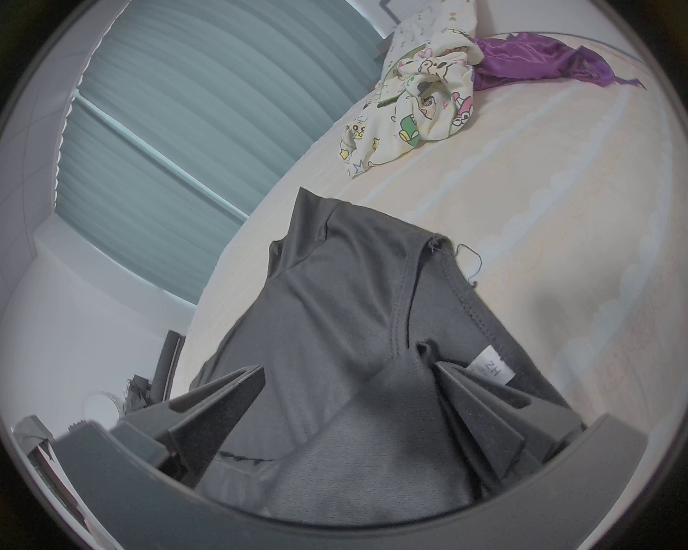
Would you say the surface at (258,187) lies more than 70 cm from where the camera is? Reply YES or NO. YES
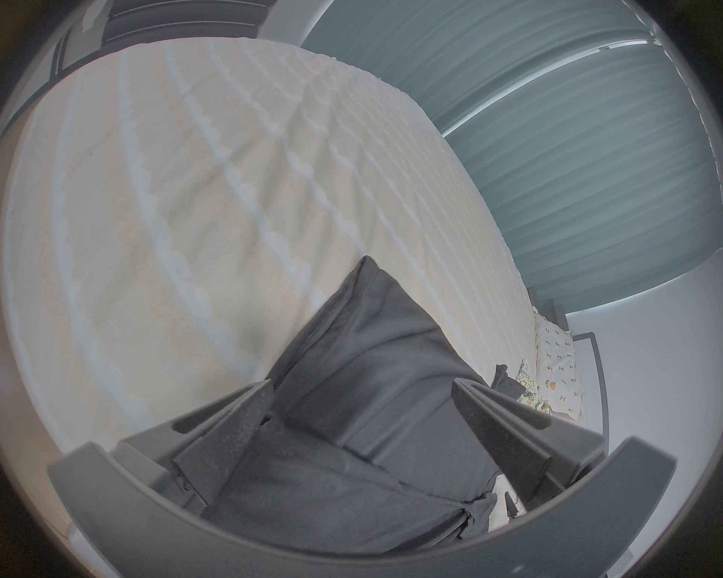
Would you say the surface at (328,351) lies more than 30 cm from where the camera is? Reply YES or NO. NO
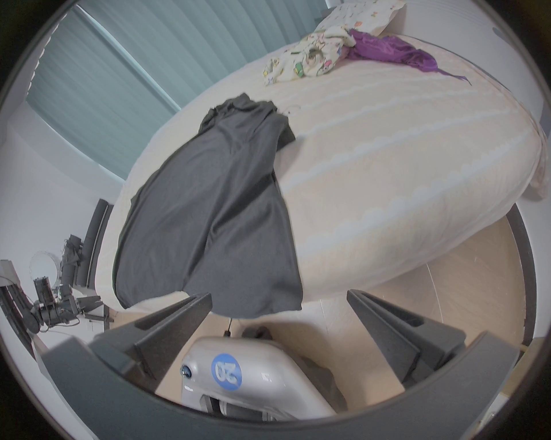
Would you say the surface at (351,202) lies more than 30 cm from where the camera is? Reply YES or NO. NO
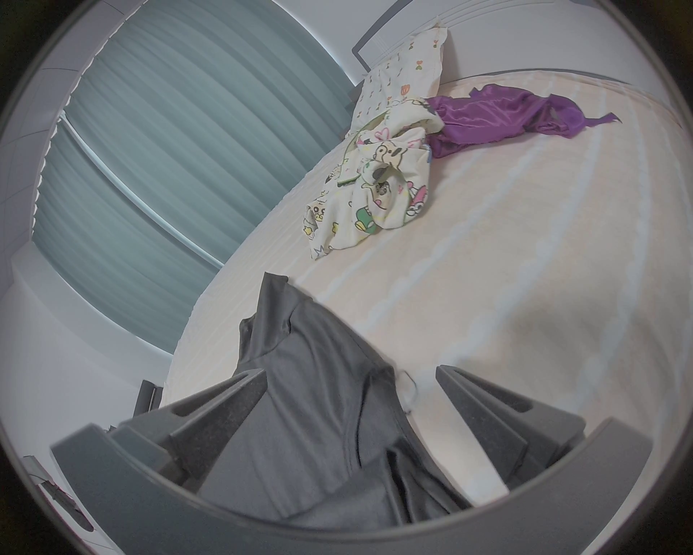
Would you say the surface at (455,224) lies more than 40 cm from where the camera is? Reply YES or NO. NO
